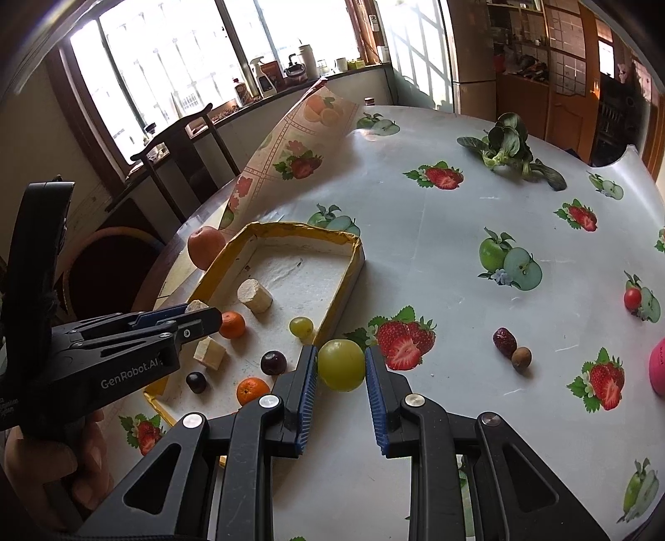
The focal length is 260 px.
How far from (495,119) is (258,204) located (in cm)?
191.5

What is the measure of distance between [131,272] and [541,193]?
1625mm

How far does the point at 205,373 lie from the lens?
0.914 feet

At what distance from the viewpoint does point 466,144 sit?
1.209 feet

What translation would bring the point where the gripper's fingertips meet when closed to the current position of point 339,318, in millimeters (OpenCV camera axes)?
(0, -1, 151)

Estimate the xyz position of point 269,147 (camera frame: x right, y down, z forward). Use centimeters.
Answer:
(-13.2, -26.3, 42.4)

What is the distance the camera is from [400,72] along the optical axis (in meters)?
1.22

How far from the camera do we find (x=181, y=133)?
2.840ft

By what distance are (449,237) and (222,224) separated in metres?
0.39

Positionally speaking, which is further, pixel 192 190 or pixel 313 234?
pixel 192 190

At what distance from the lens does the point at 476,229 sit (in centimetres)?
29.8

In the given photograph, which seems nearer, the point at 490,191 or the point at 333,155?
the point at 490,191

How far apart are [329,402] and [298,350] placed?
0.225 feet

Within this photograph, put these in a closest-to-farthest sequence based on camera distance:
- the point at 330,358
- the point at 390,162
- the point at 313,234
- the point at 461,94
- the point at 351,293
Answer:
the point at 330,358 → the point at 351,293 → the point at 313,234 → the point at 390,162 → the point at 461,94

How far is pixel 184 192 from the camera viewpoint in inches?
41.12

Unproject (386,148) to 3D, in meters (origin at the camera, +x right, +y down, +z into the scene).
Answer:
(0.086, -0.248, 0.407)

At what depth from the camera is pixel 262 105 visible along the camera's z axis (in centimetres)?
105.3

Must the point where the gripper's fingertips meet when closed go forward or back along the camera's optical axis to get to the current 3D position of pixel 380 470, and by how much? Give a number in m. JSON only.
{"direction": "forward", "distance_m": 0.050}

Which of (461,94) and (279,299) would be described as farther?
(461,94)

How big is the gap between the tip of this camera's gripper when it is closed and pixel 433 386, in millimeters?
139

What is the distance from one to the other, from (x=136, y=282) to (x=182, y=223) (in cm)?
44.5

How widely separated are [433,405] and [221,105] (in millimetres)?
1544

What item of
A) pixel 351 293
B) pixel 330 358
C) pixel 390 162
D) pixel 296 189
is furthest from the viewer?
pixel 296 189

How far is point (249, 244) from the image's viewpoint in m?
0.37

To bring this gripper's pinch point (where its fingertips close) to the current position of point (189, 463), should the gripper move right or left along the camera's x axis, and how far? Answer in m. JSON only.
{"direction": "left", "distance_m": 0.041}

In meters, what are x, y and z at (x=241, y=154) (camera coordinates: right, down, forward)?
(-0.515, -0.700, 1.157)

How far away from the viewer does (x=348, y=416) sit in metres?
0.22
